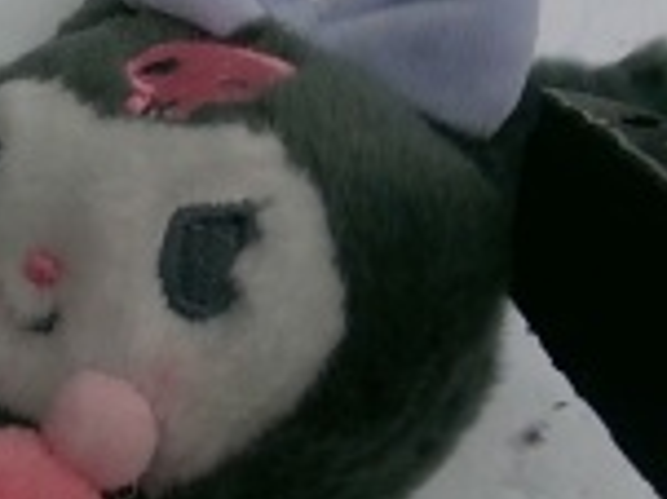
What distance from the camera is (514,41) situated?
0.110m

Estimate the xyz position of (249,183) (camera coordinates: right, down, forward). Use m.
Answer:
(-0.008, -0.006, 0.086)

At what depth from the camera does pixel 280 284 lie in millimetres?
85

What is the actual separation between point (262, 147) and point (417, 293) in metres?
0.020

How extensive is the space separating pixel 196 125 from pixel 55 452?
32mm

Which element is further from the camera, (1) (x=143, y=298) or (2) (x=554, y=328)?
(2) (x=554, y=328)

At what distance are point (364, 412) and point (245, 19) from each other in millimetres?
45

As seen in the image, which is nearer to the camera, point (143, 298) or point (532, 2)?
point (143, 298)

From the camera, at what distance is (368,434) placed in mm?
95

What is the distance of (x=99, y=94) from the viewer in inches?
3.65

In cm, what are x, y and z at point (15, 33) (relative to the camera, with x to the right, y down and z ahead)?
(-5.1, -3.5, 14.8)

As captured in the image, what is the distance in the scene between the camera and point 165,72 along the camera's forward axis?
9.5cm

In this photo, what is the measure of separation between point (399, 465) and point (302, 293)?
0.027m

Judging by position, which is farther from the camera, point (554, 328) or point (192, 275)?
point (554, 328)

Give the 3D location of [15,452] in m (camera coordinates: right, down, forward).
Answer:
(-0.025, 0.017, 0.075)

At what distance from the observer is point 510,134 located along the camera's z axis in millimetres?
101

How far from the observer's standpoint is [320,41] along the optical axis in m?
0.109

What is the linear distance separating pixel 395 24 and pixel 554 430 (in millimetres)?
71

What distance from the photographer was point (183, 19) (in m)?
0.107

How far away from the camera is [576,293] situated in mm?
103

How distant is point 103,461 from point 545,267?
5.2 centimetres
